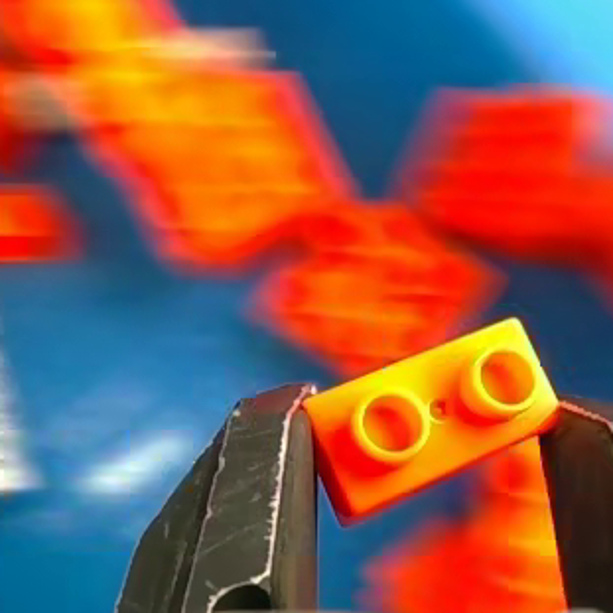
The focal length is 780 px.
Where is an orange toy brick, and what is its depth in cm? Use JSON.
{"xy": [432, 416], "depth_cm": 10.0}
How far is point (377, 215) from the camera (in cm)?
16.8
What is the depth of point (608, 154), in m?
0.154
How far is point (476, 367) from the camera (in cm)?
9.8
